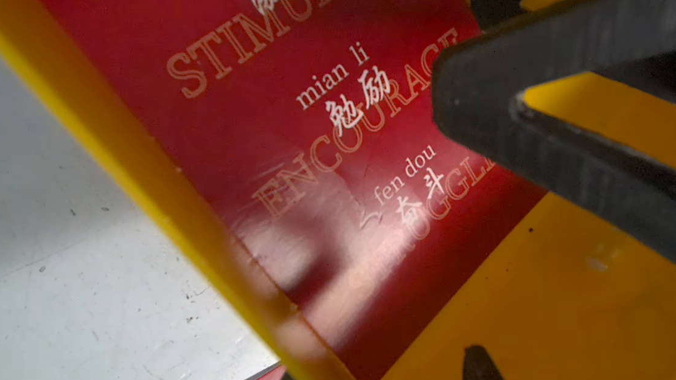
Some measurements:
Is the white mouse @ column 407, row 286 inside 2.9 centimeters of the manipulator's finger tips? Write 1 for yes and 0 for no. I can't see the white mouse here.
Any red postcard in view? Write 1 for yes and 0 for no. 1
